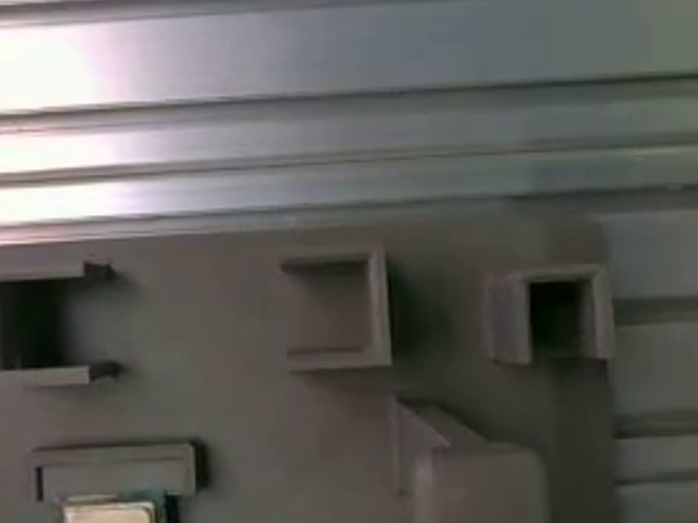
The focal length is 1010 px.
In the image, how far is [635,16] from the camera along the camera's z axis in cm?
36.6

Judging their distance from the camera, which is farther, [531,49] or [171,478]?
[531,49]

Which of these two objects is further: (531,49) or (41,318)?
(531,49)

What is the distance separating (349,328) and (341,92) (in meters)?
0.08

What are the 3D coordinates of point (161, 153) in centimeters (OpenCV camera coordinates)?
(-6.7, -3.9, 35.7)

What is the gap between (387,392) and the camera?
1.148ft

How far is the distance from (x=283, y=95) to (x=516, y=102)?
8.3 centimetres

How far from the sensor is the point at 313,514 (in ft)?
1.14

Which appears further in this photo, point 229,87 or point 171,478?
point 229,87

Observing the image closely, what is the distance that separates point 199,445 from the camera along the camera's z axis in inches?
13.59

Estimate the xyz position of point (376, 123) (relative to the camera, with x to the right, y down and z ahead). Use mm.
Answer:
(10, -49, 361)

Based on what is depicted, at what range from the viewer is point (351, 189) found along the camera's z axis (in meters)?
0.36

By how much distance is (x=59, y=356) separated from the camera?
0.34 m

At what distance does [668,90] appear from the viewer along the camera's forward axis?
0.37m

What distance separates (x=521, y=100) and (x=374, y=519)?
15.7 cm

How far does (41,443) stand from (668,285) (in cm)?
22.7

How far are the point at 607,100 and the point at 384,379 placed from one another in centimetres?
12.8

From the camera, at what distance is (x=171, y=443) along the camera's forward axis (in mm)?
344

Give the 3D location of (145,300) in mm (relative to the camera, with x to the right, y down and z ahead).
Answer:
(-71, 14, 348)

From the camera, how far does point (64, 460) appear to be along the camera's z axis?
1.098 feet
